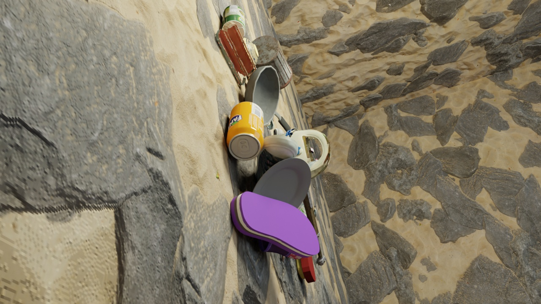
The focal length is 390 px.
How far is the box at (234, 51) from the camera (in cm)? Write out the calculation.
Edges: (218, 31), (244, 83)
Real size parallel to the image plane ≈ 16.4 cm
Apparent size = √((244 - 218)² + (83 - 31)²) = 58 px
Depth = focal length · real size / apparent size = 390 · 16.4 / 58 = 110.3 cm
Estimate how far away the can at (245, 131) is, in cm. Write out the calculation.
Edges: (245, 101), (244, 160)
Real size parallel to the image plane ≈ 13.2 cm
Apparent size = √((245 - 244)² + (160 - 101)²) = 59 px
Depth = focal length · real size / apparent size = 390 · 13.2 / 59 = 87.3 cm
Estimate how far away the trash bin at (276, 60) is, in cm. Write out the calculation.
Edges: (259, 37), (283, 88)
Real size parallel to the image plane ≈ 22.1 cm
Apparent size = √((283 - 259)² + (88 - 37)²) = 56 px
Depth = focal length · real size / apparent size = 390 · 22.1 / 56 = 153.9 cm
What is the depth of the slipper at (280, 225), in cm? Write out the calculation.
Edges: (230, 213), (318, 240)
Real size parallel to the image plane ≈ 19.6 cm
Apparent size = √((318 - 230)² + (240 - 213)²) = 92 px
Depth = focal length · real size / apparent size = 390 · 19.6 / 92 = 83.1 cm
